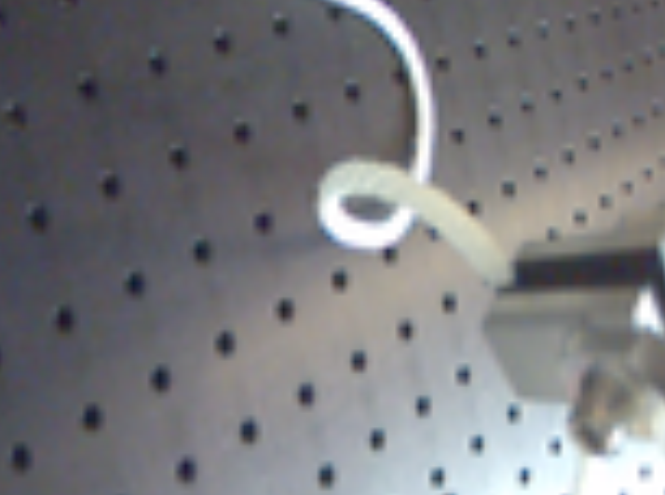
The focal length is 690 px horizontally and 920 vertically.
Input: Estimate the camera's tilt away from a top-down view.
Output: 33°
